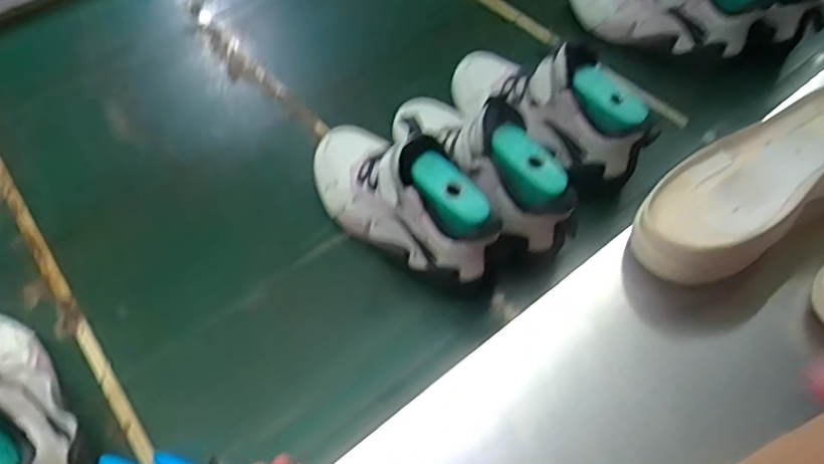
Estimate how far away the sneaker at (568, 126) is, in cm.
60.2
